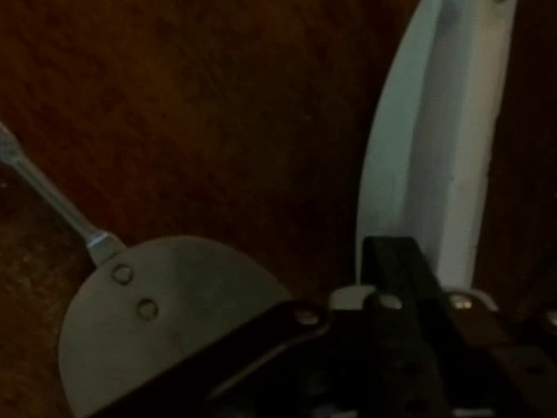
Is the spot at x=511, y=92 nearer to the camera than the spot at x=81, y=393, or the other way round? The spot at x=81, y=393.
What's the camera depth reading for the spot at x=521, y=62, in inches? Around 8.1 in.
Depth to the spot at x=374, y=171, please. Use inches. Around 6.9 in.
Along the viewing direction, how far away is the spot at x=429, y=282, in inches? Around 5.5 in.
